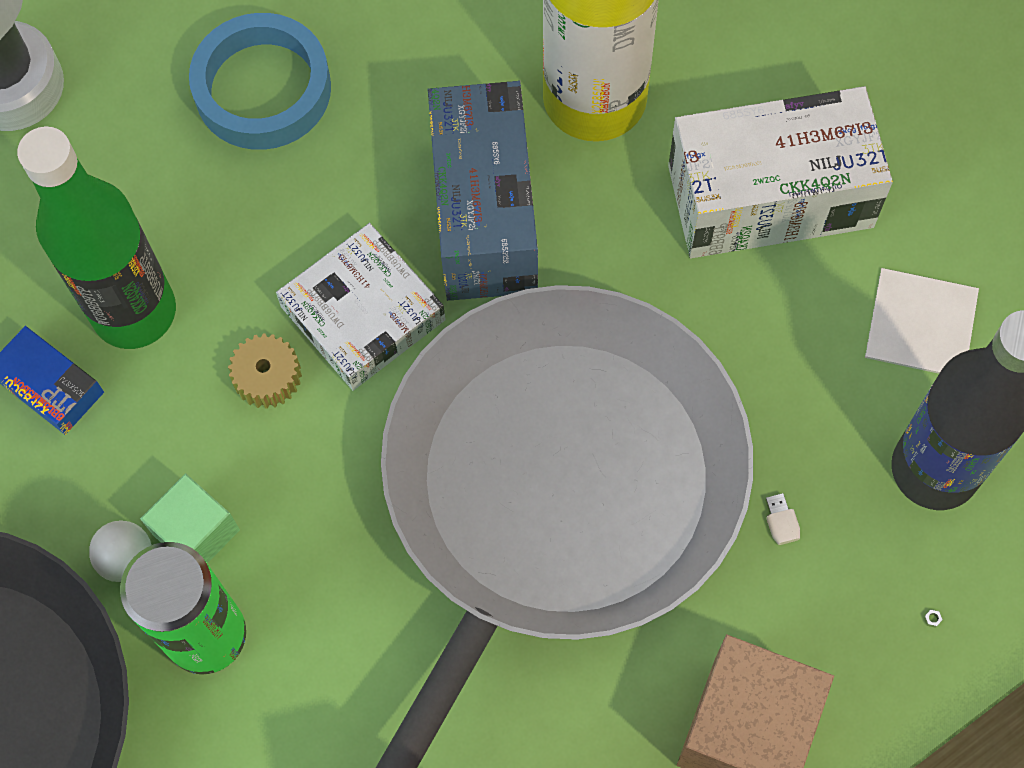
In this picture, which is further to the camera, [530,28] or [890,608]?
[530,28]

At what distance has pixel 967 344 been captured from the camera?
3.871 ft

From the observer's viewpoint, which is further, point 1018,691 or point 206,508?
point 1018,691

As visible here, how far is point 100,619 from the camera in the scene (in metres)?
1.084

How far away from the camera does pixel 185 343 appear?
119.2 centimetres

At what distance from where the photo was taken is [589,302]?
1.158 meters

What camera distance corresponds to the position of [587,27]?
1105mm

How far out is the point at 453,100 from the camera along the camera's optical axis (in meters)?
1.174

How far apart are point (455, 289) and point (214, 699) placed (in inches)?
12.47

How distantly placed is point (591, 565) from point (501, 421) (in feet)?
0.381

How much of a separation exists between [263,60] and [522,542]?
16.33 inches

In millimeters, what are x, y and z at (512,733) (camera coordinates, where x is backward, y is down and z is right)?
(-1094, 222, 0)

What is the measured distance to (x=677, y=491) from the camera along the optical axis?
1.145 m

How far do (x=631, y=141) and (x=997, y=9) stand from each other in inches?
11.56

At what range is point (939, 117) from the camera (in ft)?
4.087

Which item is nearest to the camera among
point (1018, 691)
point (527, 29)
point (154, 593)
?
point (154, 593)

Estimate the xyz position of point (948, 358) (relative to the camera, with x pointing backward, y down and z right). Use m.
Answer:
(-1.176, -0.017, 0.297)
